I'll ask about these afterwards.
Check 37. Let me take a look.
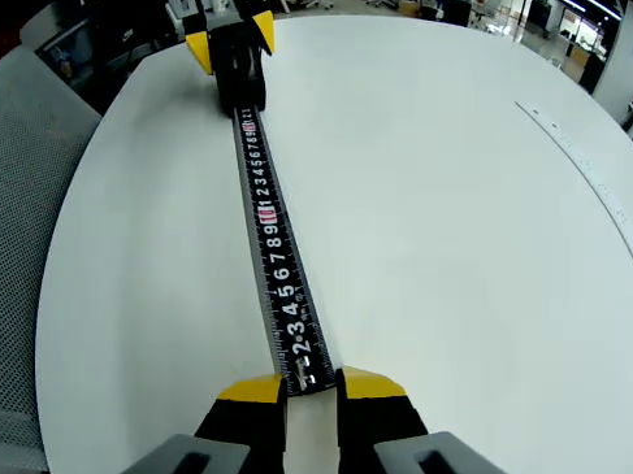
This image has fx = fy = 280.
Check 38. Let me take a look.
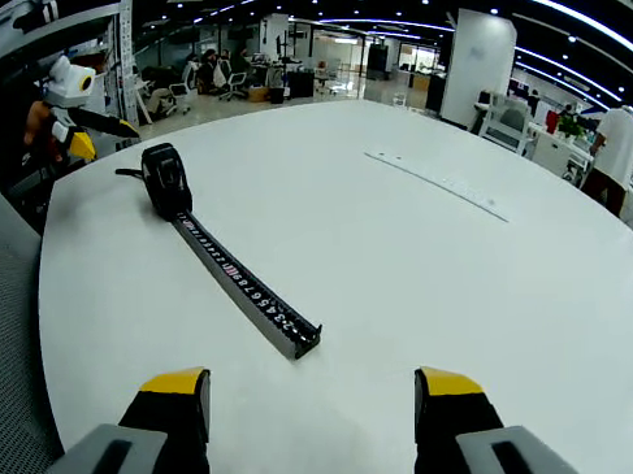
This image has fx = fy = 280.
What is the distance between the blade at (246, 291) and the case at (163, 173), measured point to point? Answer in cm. 18.9
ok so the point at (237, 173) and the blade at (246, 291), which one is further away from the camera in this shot point at (237, 173)
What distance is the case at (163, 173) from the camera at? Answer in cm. 29.0
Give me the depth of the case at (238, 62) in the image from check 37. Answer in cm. 20.3
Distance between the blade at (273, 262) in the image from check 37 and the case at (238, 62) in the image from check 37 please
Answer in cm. 18.4
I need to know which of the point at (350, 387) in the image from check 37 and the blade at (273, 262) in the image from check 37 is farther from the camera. blade at (273, 262) in the image from check 37
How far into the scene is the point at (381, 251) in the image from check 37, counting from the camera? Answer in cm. 16.4
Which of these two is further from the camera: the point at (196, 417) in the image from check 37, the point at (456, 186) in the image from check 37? point at (456, 186) in the image from check 37
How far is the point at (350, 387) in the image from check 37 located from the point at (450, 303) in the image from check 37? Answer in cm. 8.7
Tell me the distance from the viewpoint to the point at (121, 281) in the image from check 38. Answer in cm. 22.7
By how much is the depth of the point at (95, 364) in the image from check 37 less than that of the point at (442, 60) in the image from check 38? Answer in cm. 440.7
